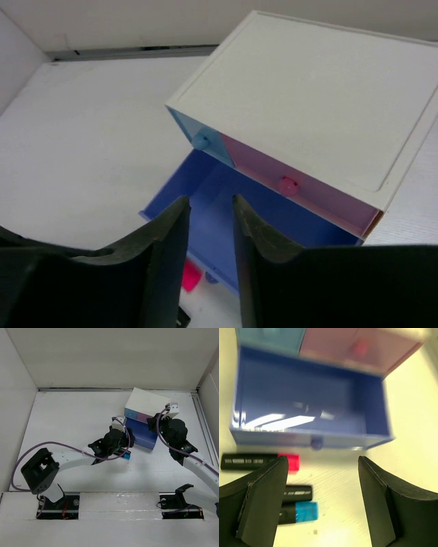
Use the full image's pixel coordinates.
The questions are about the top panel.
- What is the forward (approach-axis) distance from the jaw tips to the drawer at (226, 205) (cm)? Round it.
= 13
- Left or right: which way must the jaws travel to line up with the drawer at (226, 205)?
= right
